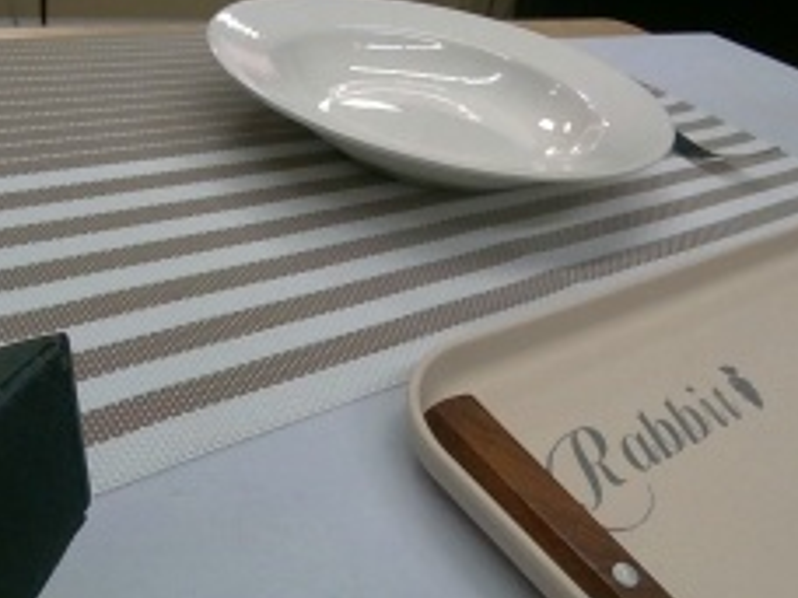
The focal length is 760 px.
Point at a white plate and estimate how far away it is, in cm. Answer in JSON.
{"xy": [456, 99], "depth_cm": 39.7}
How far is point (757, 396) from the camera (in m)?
0.24
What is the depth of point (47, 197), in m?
0.26
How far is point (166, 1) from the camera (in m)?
1.49
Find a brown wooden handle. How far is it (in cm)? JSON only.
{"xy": [516, 480], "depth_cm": 17.9}
